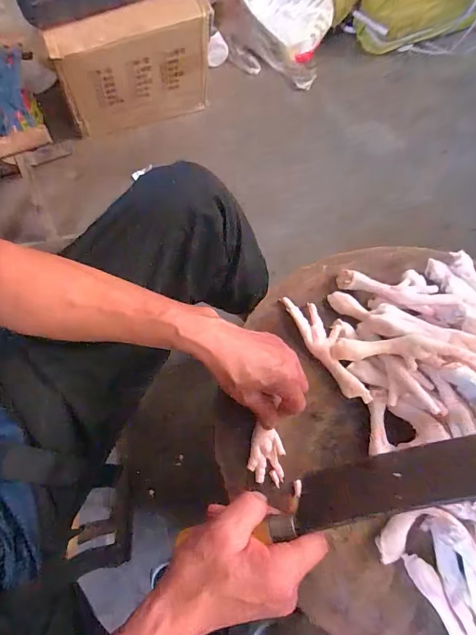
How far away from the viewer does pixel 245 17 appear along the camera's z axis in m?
0.989

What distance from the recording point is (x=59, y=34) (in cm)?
71.2

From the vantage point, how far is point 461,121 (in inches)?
41.19

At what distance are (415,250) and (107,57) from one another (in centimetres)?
70.6

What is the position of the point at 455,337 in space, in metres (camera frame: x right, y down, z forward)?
(0.222, 0.024, 0.416)

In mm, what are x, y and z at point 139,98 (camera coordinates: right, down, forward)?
(-239, -506, 881)

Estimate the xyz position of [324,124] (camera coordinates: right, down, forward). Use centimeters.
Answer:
(21.1, -49.1, 102.7)

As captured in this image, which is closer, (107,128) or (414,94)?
(107,128)

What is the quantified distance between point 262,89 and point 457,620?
3.599 feet

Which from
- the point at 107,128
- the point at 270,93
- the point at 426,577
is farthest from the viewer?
the point at 270,93

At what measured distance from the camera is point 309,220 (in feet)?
3.147

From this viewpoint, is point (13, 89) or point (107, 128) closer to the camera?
point (13, 89)

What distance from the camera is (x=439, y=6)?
99.3 cm

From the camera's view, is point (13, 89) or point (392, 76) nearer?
point (13, 89)

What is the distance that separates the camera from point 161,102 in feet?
2.993

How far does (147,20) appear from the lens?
0.771m

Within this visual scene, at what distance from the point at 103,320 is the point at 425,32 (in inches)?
45.50

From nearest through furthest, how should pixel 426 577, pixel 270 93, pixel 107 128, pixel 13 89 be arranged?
pixel 426 577, pixel 13 89, pixel 107 128, pixel 270 93

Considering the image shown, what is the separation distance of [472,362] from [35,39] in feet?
3.041

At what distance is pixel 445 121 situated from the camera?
105.3 cm

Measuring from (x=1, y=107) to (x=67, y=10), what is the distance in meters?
0.261

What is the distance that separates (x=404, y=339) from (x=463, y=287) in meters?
0.104

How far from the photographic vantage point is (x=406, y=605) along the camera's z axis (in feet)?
1.226
